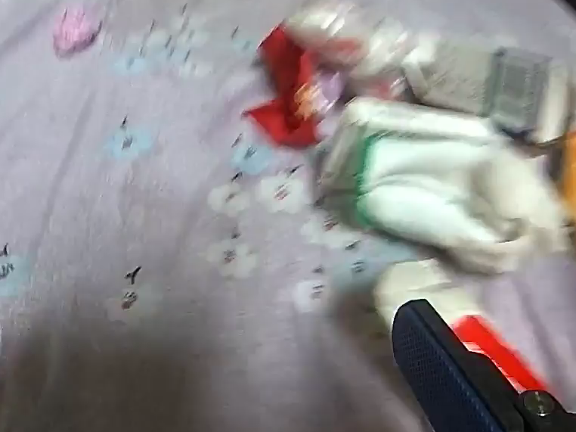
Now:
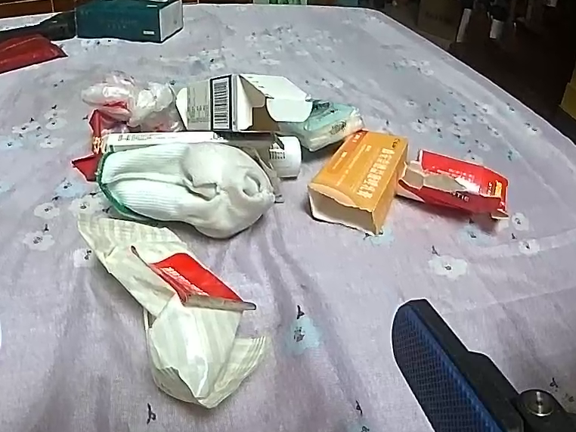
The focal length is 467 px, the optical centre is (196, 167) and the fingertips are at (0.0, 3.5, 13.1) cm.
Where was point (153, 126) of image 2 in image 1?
[371, 84]
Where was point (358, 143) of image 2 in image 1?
out of view
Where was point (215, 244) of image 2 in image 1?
[472, 281]
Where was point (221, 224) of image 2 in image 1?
[506, 268]
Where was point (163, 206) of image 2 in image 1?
[435, 230]
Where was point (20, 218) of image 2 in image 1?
[187, 209]
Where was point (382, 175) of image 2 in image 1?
out of view
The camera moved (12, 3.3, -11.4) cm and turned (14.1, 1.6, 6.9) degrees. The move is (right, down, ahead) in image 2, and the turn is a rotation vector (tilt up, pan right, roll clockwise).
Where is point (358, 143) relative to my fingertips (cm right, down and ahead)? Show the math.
Match in image 1: out of view, so can't triangulate
Estimated depth ≈ 34.5 cm
Right of the camera ≈ 12.5 cm
Down from the camera ≈ -1.9 cm
From the fingertips = (right, down, depth) - fingertips = (12.5, -1.9, 34.5) - (0.0, 3.5, 13.1) = (12.5, -5.4, 21.4) cm
Between the fingers? no
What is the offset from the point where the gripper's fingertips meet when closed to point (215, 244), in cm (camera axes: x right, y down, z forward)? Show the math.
Match in image 1: (472, 281)
Lens distortion: too large to triangulate
Estimated depth ≈ 28.7 cm
Right of the camera = (x - centre x) * depth / focal length = (215 - 196) * 28.7 / 467 = 1.2 cm
Down from the camera = (y - centre y) * depth / focal length = (244 - 167) * 28.7 / 467 = 4.7 cm
From the fingertips = (right, down, depth) - fingertips = (1.2, 4.7, 28.7) - (0.0, 3.5, 13.1) = (1.2, 1.2, 15.6) cm
Between the fingers? no
